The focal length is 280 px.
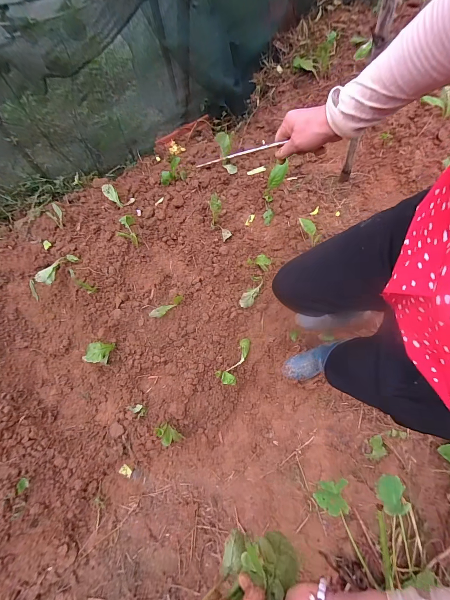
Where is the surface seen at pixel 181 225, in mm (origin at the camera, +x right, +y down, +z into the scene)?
(-190, -323, 1222)

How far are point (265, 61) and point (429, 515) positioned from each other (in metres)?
2.205

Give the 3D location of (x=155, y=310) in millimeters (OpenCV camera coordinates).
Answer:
(-270, 41, 1084)

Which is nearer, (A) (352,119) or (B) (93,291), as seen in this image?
(A) (352,119)

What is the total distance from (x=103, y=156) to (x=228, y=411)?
1.593 meters

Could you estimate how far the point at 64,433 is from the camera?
1.034m

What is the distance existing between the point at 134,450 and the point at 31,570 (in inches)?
17.10

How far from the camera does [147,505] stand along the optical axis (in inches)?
37.24

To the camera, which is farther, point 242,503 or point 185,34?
point 185,34

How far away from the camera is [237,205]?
1.262 meters

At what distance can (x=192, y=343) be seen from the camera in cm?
106.1

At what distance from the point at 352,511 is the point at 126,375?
83.7cm

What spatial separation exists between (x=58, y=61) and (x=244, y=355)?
1480 mm

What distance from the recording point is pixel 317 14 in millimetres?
1604

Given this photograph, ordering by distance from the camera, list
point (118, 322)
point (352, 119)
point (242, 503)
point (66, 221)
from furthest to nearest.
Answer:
point (66, 221), point (118, 322), point (242, 503), point (352, 119)

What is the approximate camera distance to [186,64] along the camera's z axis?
1.381 m

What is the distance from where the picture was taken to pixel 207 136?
1.710 metres

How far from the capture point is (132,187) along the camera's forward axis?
1.370 meters

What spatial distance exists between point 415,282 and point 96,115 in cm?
181.4

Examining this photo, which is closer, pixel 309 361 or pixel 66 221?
pixel 309 361

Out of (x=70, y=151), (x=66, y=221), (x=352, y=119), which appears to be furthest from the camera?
(x=70, y=151)

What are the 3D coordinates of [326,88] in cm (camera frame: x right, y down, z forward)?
(53.5, -111.9, 148.2)

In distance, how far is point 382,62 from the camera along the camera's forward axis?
1.065ft
